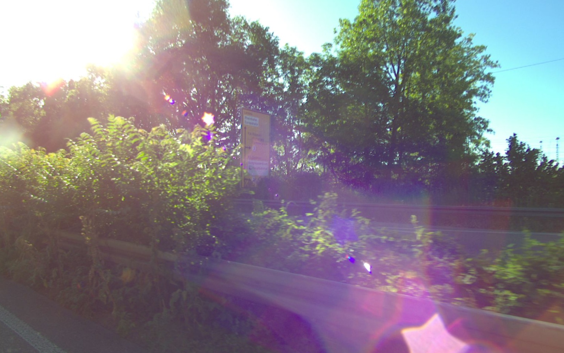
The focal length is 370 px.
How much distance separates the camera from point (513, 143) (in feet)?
54.5

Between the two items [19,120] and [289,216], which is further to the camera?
[19,120]

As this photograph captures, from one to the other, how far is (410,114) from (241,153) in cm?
1286

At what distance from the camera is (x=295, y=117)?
3303 centimetres

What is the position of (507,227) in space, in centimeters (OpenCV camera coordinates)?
(826, 182, 1408)

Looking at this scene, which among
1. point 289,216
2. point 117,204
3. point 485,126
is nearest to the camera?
point 289,216

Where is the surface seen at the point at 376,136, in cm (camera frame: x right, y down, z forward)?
(594, -248, 2380)

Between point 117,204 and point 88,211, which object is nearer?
point 117,204

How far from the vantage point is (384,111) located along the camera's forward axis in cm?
2583

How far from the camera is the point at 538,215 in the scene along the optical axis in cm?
1387

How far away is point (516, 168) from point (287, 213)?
621 inches

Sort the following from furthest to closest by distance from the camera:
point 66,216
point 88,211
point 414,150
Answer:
point 414,150
point 66,216
point 88,211

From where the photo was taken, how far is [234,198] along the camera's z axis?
150 inches

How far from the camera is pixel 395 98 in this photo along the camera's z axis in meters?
22.2

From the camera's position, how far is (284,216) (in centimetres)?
427

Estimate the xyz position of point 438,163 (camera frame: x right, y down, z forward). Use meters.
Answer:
(10.36, -0.82, 25.22)

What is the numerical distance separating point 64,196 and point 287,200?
133 inches

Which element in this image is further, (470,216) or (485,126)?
(485,126)

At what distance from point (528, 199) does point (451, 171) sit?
9.10 metres

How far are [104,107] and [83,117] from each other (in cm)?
478

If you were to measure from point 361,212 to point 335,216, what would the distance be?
0.25 metres

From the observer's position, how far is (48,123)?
45447 mm

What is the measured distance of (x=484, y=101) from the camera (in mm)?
36304
